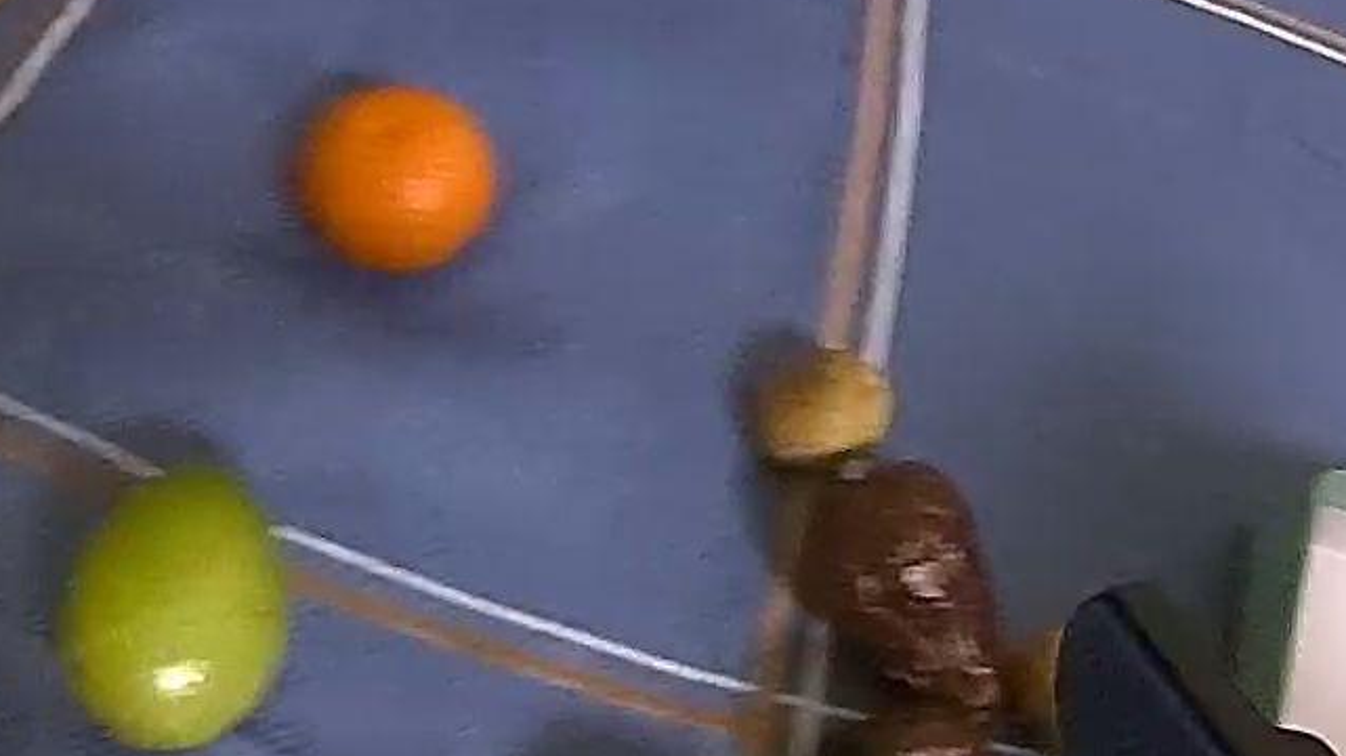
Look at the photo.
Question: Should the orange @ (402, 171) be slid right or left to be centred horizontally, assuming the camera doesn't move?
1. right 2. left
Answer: 1

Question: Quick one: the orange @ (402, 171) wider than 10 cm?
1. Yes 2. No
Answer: 2

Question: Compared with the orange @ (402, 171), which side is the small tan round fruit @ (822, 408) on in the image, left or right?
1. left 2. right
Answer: 2

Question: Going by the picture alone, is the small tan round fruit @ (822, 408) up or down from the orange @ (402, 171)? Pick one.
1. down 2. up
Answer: 1

